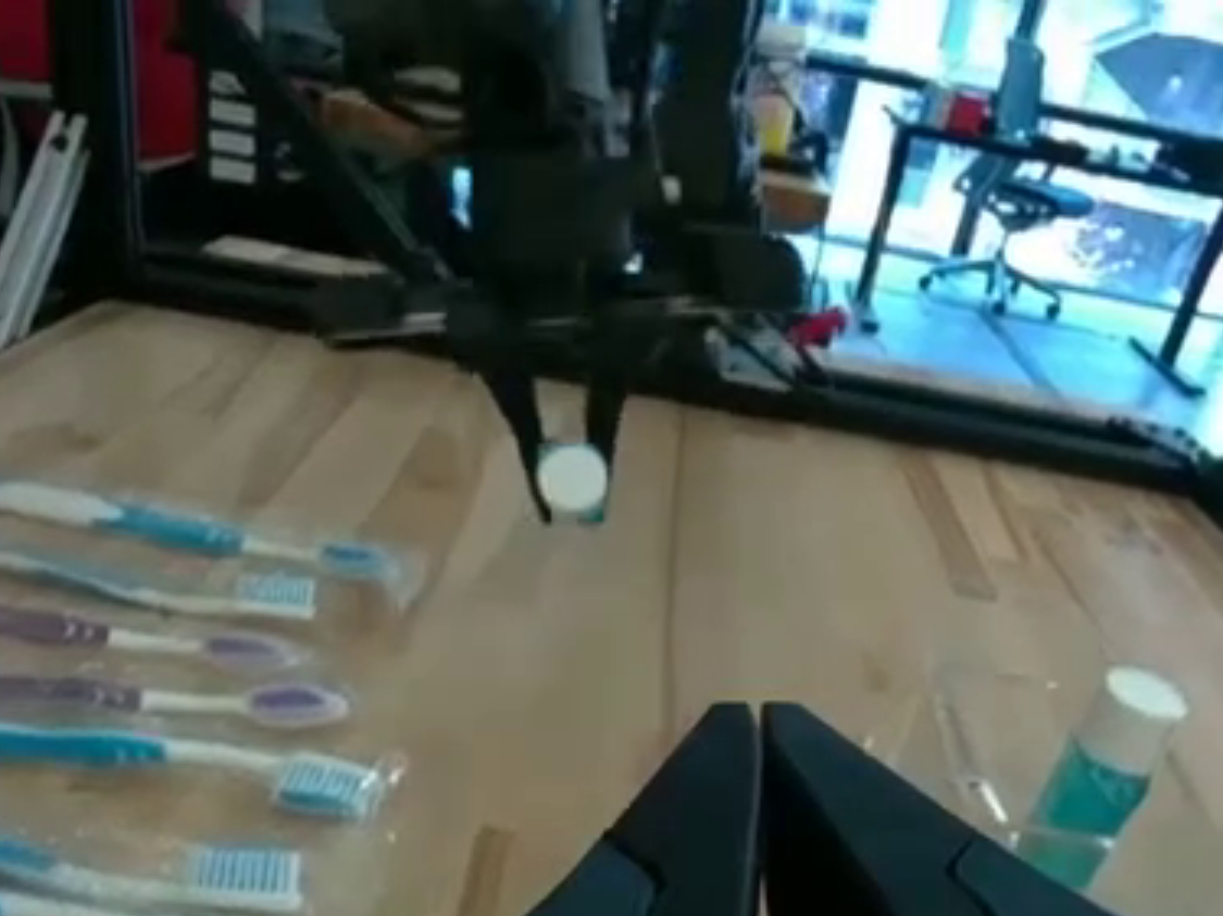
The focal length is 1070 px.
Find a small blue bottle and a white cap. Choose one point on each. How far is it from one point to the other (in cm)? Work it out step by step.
Small blue bottle: at (1107, 767), depth ≈ 28.1 cm
White cap: at (1143, 705), depth ≈ 27.4 cm
Difference across the image ≈ 1.8 cm
Depth difference = 28.1 − 27.4 = 0.7 cm
Straight-line distance = √(difference across the image² + depth difference²) = √(1.8² + 0.7²) = 1.9 cm
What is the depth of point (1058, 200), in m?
4.322
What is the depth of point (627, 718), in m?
0.393
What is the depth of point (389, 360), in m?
0.661
